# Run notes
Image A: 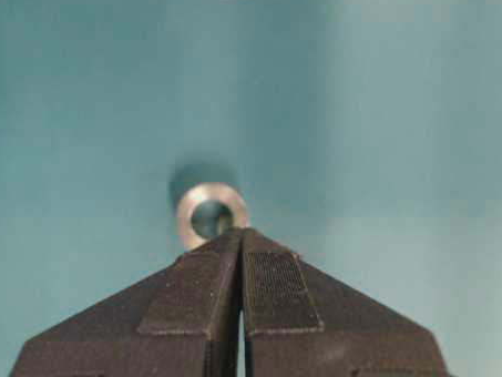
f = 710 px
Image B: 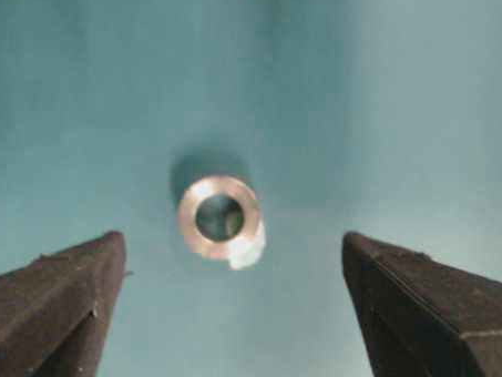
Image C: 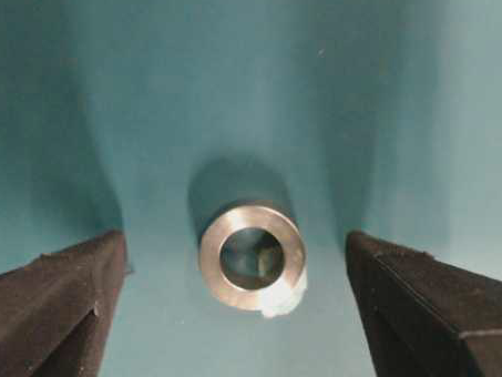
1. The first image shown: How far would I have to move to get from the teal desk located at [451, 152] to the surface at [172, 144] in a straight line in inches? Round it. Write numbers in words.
Four inches
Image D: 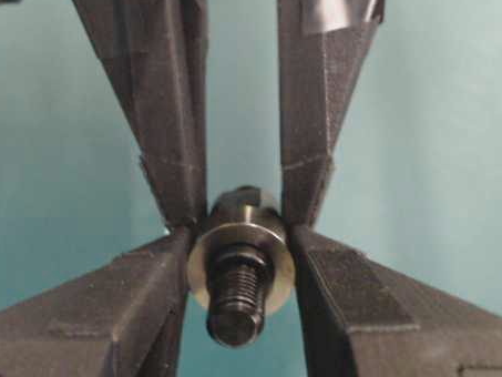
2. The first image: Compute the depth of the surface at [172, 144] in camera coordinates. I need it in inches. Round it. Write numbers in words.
Nine inches
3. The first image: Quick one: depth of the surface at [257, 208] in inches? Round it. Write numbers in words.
Nine inches
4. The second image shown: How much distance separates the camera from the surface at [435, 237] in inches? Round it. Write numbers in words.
Eight inches
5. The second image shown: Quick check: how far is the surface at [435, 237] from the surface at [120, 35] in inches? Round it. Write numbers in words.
Four inches
